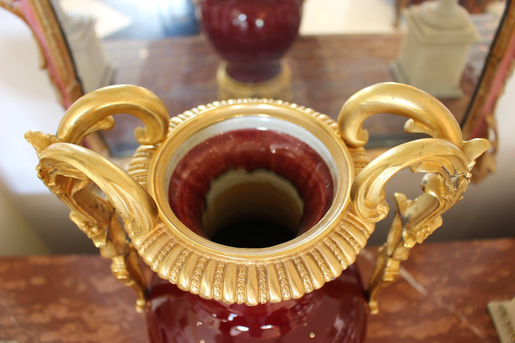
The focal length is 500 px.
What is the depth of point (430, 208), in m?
0.522
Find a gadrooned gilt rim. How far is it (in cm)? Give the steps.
Position in the image: (253, 265)
Endpoints: (132, 236), (366, 238)
Span in the image = √((366 − 132)² + (238 − 236)²) = 234 px
Real span ≈ 23.1 cm
Distance = focal length × real span / span in the image = 500 × 23.1 / 234 = 49.4 cm
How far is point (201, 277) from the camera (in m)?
0.487
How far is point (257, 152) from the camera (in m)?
0.585
